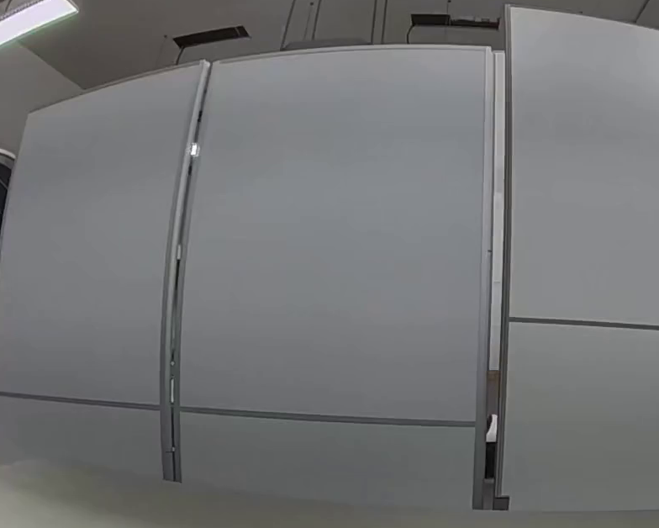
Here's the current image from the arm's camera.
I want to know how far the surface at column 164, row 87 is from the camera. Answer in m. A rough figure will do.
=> Approx. 1.74 meters.
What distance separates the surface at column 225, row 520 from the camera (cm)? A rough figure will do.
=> Approx. 80 centimeters.
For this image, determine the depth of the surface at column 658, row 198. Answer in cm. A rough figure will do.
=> Approx. 124 centimeters.
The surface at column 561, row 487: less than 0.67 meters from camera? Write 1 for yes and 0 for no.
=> 0
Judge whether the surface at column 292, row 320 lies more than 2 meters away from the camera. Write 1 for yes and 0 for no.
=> 0
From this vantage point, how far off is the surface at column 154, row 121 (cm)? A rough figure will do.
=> Approx. 171 centimeters.
